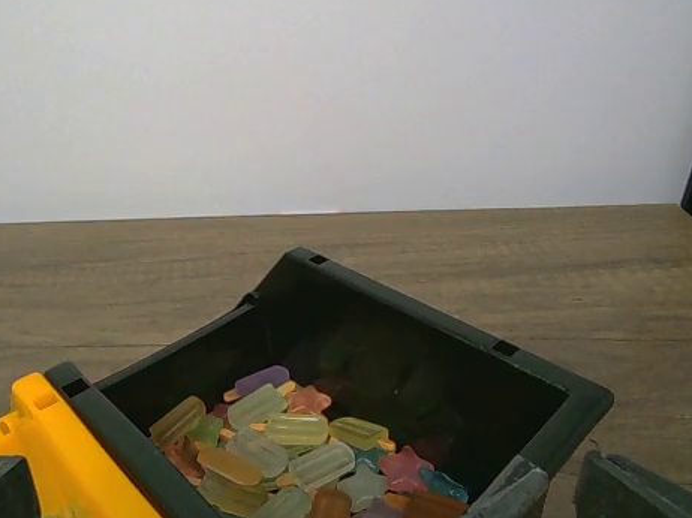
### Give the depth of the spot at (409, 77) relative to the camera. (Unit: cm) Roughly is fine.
It's about 47 centimeters away.

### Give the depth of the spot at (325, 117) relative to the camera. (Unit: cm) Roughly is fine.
It's about 48 centimeters away.

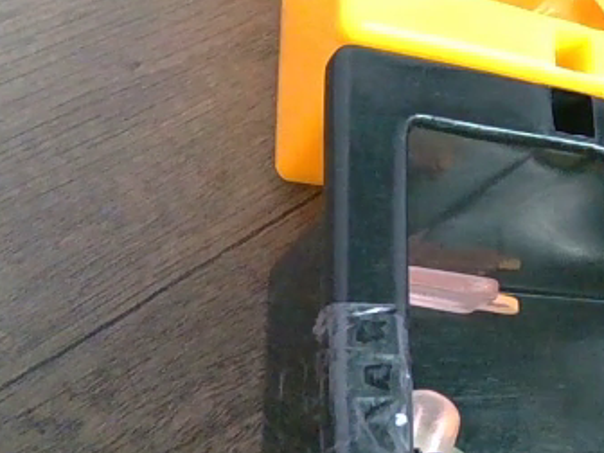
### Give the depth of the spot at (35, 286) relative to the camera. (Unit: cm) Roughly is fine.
It's about 15 centimeters away.

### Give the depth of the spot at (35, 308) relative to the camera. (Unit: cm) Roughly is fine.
It's about 15 centimeters away.

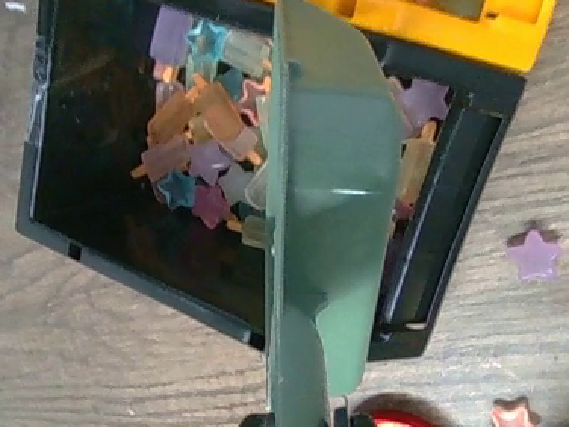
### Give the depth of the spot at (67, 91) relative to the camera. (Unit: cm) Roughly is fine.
It's about 25 centimeters away.

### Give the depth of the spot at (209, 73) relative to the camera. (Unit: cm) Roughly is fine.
It's about 28 centimeters away.

